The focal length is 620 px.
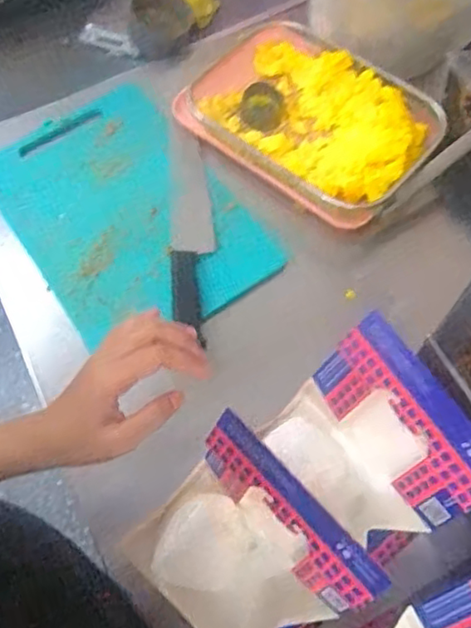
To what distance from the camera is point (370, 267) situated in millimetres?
749

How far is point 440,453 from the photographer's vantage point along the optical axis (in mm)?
520

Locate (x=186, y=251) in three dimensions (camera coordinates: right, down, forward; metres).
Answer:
(-0.058, -0.074, 0.723)

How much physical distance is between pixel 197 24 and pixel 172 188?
0.292 metres

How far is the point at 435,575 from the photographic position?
0.577 m

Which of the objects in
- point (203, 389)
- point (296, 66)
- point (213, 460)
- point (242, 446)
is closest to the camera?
point (242, 446)

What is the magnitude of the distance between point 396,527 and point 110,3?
813mm

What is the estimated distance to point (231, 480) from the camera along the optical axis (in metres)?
0.566

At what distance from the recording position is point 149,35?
2.928 ft

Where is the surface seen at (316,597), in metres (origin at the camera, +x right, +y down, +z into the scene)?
(0.070, 0.248, 0.549)

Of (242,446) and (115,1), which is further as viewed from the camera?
(115,1)

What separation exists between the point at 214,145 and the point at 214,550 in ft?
1.578

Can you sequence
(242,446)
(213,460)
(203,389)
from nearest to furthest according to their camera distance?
(242,446) < (213,460) < (203,389)

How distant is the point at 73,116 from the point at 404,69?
45.3 centimetres

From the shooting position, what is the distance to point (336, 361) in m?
0.591

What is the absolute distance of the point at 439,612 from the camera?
20.48 inches

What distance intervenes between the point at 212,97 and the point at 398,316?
0.370 metres

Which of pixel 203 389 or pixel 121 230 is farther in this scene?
pixel 121 230

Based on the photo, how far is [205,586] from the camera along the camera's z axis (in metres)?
0.558

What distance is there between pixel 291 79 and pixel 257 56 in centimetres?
5.5

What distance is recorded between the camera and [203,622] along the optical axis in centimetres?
54.3

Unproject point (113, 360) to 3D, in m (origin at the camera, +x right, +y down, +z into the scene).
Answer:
(-0.086, 0.032, 0.431)

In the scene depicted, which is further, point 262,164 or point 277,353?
point 262,164
